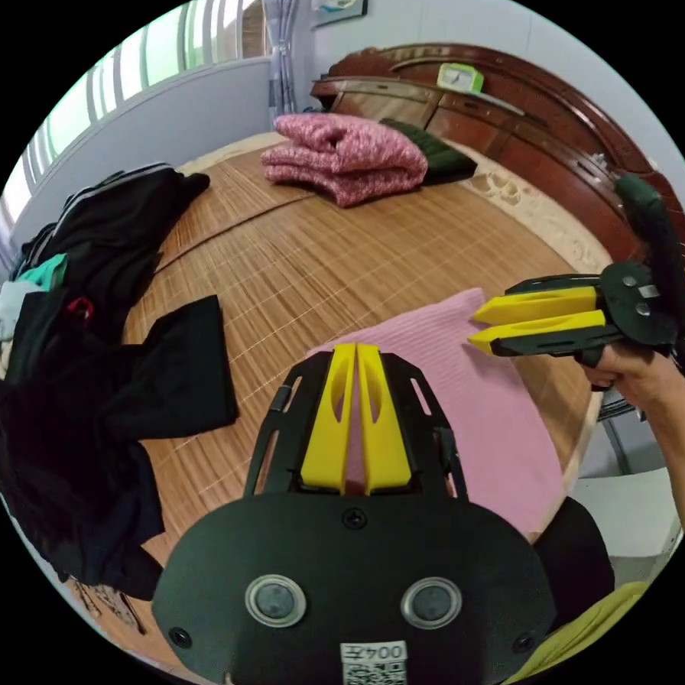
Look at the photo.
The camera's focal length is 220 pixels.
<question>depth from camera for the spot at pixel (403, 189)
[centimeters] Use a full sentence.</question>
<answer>The distance between the camera and the spot at pixel (403, 189) comes out to 56.9 cm.</answer>
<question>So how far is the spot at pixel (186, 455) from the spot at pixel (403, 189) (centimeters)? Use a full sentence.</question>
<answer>The 3D distance between the spot at pixel (186, 455) and the spot at pixel (403, 189) comes to 84.6 cm.</answer>
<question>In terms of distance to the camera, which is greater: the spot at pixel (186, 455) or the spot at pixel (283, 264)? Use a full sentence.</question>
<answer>Between the spot at pixel (186, 455) and the spot at pixel (283, 264), the one lying at greater depth is the spot at pixel (283, 264).</answer>
